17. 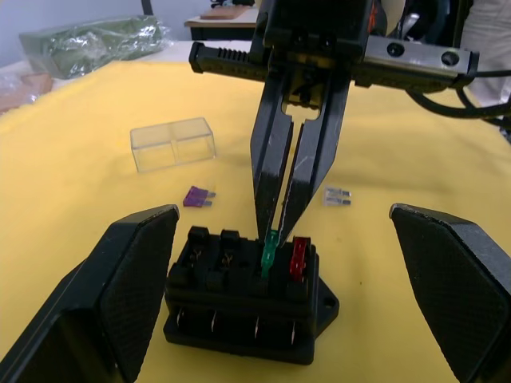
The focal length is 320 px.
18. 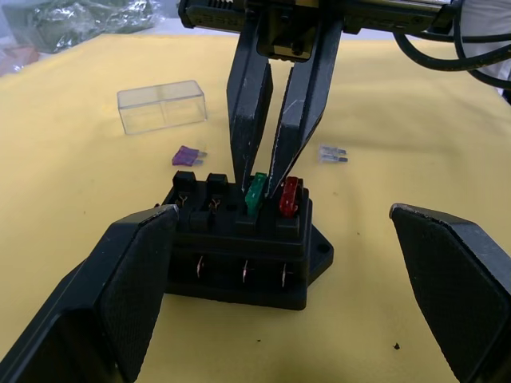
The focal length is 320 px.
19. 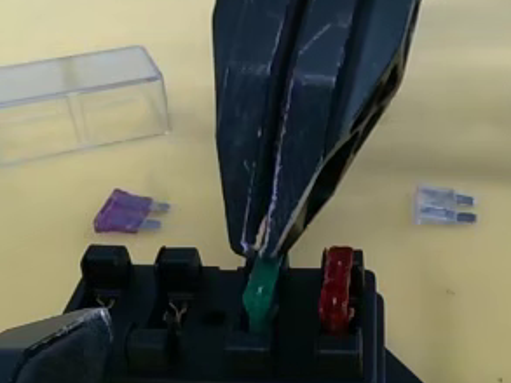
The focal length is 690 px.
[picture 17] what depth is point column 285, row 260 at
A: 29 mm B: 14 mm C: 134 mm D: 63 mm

C

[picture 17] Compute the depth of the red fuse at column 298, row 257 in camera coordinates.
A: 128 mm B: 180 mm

A

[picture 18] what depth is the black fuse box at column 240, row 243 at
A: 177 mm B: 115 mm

B

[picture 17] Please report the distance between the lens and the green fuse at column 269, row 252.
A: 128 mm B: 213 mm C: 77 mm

A

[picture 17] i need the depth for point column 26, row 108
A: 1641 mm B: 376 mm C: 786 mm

B

